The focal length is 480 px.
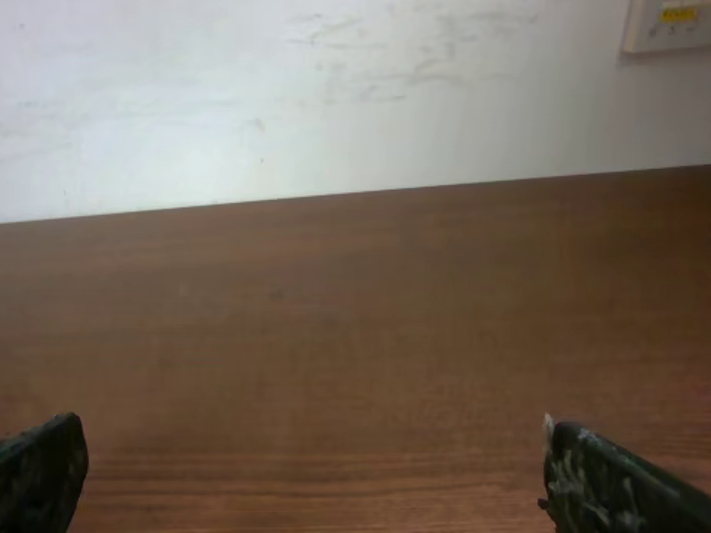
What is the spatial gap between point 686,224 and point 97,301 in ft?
1.90

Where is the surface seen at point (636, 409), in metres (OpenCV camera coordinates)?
(0.170, 0.087, 0.303)

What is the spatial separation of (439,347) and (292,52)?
1.219ft

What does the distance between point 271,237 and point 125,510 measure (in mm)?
319

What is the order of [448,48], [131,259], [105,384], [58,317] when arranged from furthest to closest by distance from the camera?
[448,48], [131,259], [58,317], [105,384]

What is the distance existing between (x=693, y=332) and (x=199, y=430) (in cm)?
35.2

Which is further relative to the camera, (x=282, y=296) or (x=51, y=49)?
(x=51, y=49)

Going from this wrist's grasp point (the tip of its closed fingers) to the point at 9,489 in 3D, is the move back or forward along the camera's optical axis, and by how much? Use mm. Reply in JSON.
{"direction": "back", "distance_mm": 27}

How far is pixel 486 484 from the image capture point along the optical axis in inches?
10.37

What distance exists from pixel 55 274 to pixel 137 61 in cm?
25.5

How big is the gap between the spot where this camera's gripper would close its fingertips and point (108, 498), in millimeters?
235

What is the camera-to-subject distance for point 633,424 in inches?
11.57

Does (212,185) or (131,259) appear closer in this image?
(131,259)

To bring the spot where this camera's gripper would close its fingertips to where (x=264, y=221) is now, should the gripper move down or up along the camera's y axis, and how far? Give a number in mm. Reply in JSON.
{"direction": "up", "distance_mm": 88}

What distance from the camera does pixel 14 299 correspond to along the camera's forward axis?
44.6 cm

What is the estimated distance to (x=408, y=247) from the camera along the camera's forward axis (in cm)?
48.8

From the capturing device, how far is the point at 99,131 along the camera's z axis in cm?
56.1

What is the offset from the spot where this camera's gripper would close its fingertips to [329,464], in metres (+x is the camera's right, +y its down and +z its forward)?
(-0.008, 0.080, 0.183)

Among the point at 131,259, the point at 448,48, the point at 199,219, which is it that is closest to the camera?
the point at 131,259

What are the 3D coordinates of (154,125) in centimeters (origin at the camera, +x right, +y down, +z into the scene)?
(-24.3, -17.1, 56.2)

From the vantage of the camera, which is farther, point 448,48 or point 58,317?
point 448,48

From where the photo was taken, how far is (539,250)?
18.54 inches

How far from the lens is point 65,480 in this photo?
0.08 meters

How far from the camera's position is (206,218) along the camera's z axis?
580mm

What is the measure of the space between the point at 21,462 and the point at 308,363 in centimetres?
28.3

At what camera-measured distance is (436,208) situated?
1.865 ft

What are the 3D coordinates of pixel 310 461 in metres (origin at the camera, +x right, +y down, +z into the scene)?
(-0.027, 0.114, 0.279)
